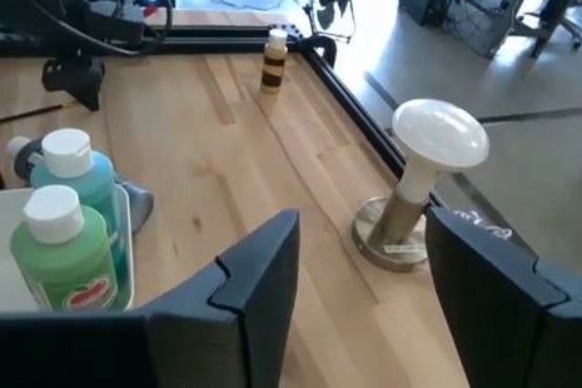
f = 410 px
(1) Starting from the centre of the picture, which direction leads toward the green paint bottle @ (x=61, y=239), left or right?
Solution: Left.
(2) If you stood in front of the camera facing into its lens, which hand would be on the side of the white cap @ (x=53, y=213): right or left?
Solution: Right.
